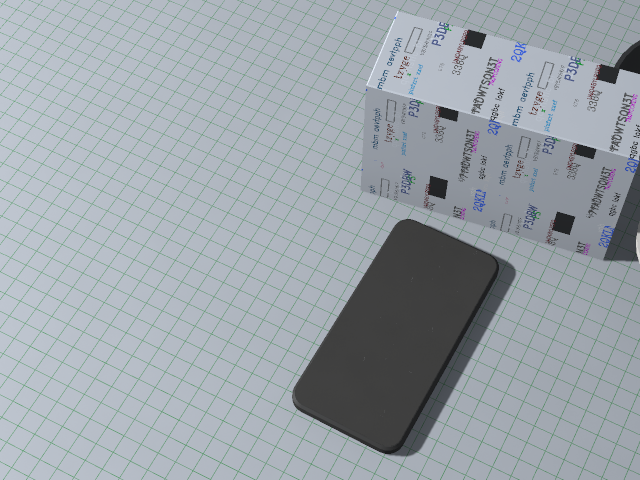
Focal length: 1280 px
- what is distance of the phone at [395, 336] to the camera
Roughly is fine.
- The depth is 76 cm.
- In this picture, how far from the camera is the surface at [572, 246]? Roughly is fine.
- I'd say 80 cm.
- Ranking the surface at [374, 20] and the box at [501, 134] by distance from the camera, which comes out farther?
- The surface at [374, 20].
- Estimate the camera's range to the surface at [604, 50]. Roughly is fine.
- The depth is 89 cm.
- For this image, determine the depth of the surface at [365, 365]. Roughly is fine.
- That's 75 cm.
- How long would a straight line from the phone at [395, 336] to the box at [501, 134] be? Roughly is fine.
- ~13 cm
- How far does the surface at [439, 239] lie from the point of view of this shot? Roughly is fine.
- 80 cm or so.
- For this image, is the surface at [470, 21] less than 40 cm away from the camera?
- no
